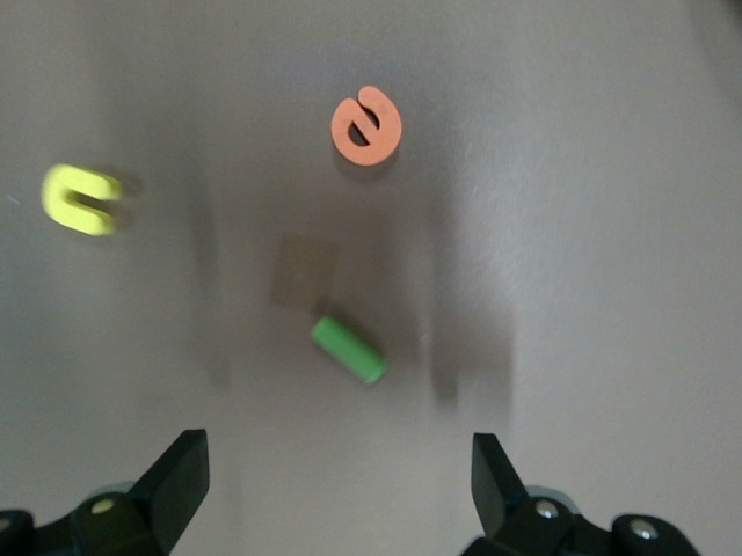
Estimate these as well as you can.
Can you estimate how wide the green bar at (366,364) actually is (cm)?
Roughly 1.1 cm.
